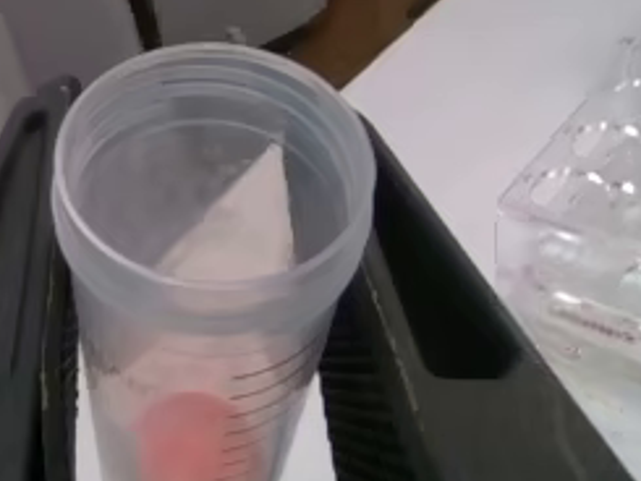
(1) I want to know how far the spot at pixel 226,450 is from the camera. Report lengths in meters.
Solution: 0.109 m.
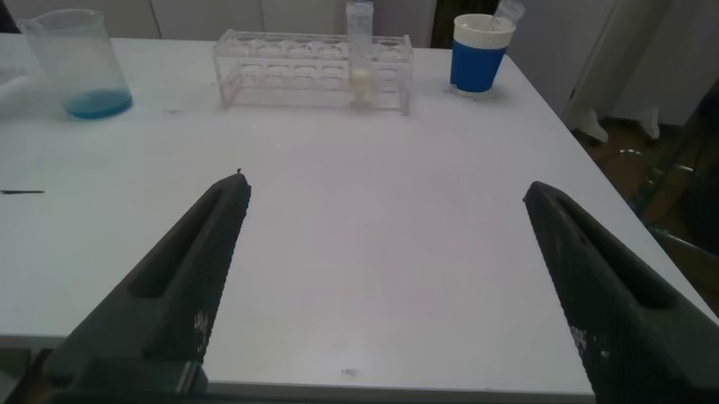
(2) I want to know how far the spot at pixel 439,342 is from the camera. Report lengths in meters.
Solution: 0.235 m.
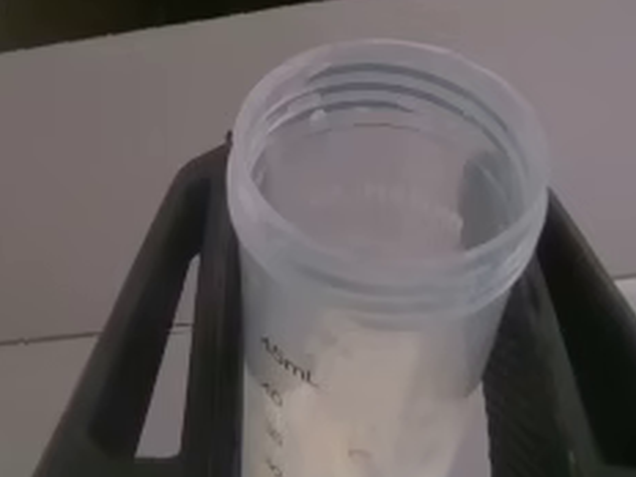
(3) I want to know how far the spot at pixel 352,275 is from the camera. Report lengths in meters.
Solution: 0.092 m.
